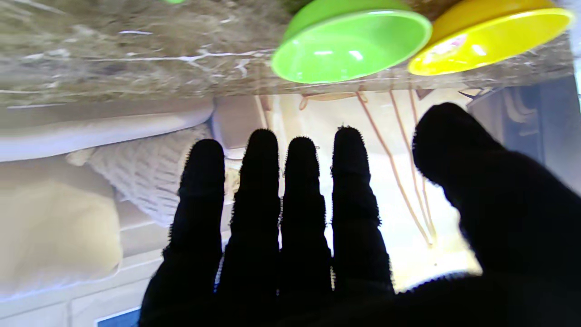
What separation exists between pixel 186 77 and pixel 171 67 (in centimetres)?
4.2

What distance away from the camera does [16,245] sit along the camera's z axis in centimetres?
33.6

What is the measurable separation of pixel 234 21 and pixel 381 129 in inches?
21.48

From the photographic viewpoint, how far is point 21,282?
32.5 centimetres

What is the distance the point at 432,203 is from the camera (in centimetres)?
72.7

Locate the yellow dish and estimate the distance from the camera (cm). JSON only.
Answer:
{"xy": [490, 38], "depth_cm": 28.2}

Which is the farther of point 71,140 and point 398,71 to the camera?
point 398,71

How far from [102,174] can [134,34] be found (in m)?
0.27

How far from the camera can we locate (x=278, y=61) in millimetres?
236

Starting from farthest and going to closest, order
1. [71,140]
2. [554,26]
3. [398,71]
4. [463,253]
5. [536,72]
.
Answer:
[463,253] → [536,72] → [398,71] → [71,140] → [554,26]

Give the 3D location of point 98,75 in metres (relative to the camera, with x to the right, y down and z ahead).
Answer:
(-0.253, -0.112, 0.322)

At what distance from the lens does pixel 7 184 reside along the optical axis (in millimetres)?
358

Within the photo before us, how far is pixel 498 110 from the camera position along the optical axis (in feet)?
2.86

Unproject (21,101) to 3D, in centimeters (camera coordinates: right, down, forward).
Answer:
(-41.3, -9.1, 37.1)

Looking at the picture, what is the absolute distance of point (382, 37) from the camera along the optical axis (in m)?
0.24

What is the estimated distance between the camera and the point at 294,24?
0.697ft

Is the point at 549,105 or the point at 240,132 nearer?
the point at 240,132

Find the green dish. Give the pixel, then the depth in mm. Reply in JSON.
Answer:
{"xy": [351, 45], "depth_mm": 261}

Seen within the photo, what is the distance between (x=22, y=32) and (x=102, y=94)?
0.18 metres
